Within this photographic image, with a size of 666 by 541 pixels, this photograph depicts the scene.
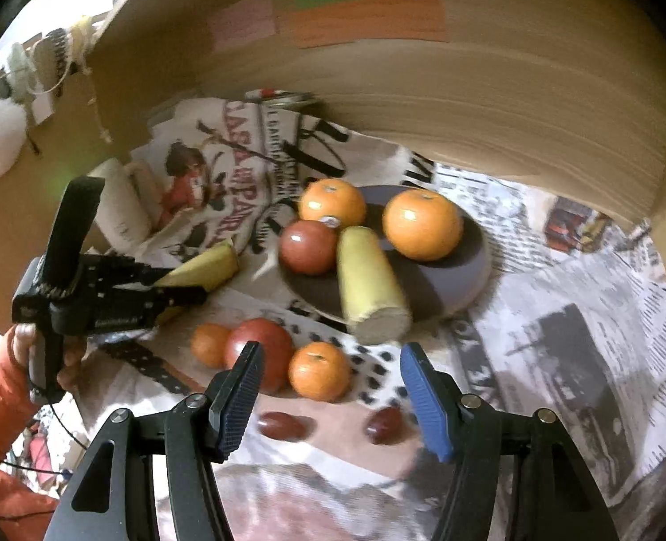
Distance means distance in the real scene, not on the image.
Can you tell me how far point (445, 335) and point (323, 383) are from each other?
0.317 ft

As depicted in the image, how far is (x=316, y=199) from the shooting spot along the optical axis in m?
0.25

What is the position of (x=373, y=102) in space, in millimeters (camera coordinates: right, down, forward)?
(53, -223, 313)

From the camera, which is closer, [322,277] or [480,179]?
[322,277]

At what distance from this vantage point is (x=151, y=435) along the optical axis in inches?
2.28

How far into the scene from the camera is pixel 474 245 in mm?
226

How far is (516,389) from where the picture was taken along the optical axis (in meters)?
0.15

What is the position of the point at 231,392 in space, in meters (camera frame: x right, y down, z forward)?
(-0.033, 0.039, 0.079)

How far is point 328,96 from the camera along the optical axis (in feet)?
1.10

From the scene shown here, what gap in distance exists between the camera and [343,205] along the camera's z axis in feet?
0.79

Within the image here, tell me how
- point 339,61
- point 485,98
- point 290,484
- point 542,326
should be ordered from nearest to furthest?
point 290,484
point 542,326
point 485,98
point 339,61

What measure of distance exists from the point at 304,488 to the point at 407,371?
0.09 m

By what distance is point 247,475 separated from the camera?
4.93 inches

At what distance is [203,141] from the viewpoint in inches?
12.77

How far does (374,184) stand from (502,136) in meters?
0.18

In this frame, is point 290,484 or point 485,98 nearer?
point 290,484

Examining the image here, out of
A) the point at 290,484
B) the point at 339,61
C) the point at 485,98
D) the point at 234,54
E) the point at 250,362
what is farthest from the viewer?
the point at 234,54

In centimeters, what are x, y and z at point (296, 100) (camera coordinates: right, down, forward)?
(-5.0, -23.4, 32.3)

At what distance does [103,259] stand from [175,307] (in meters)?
0.10

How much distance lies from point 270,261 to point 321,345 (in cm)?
13.1

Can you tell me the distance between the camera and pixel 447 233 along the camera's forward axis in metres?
0.20

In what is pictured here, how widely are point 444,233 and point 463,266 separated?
0.122ft

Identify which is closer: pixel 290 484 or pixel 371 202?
pixel 290 484
